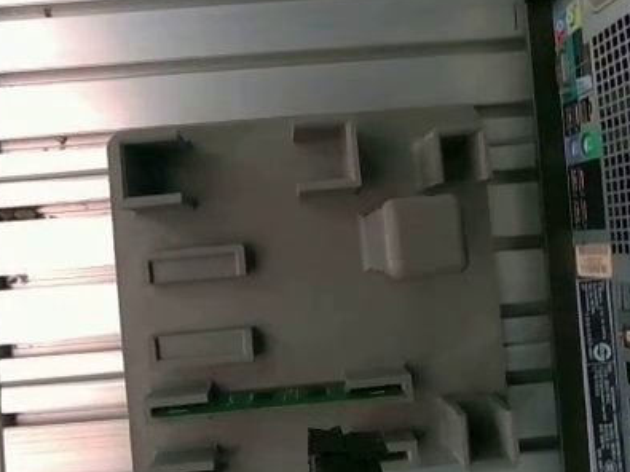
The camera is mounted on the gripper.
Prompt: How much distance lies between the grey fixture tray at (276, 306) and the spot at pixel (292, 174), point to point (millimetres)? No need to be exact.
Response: 76

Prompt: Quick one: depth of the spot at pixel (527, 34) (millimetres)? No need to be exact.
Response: 363

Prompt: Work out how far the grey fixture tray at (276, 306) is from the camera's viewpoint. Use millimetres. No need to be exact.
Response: 362

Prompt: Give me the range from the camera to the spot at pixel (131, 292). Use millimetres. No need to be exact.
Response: 358

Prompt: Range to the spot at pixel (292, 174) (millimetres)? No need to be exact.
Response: 363

